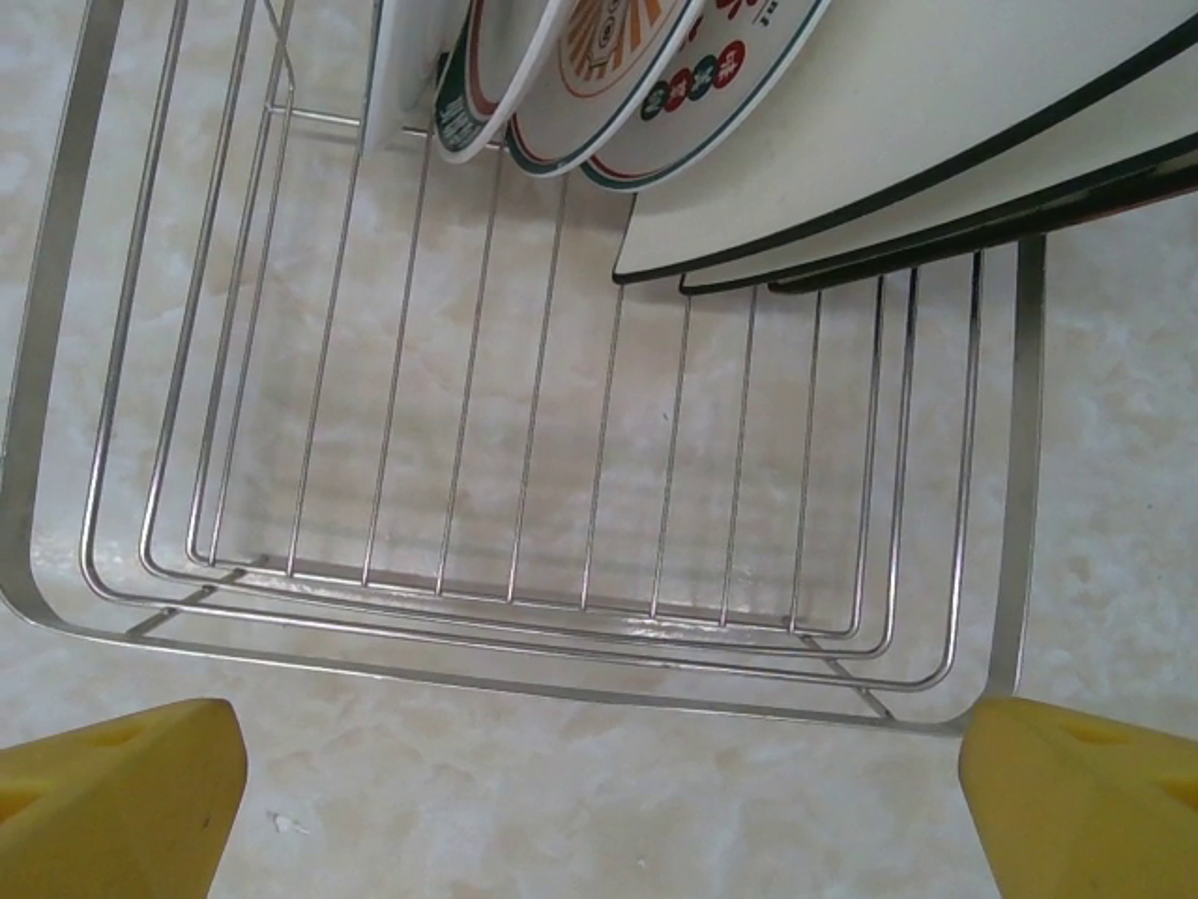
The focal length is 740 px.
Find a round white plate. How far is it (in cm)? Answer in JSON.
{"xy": [618, 45], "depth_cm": 25.8}
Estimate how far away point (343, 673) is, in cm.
31.7
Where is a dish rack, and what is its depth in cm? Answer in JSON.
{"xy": [356, 420], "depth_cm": 32.8}
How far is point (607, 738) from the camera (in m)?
0.325
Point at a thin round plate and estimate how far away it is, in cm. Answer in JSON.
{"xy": [510, 36], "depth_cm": 24.2}
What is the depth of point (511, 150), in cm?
30.3
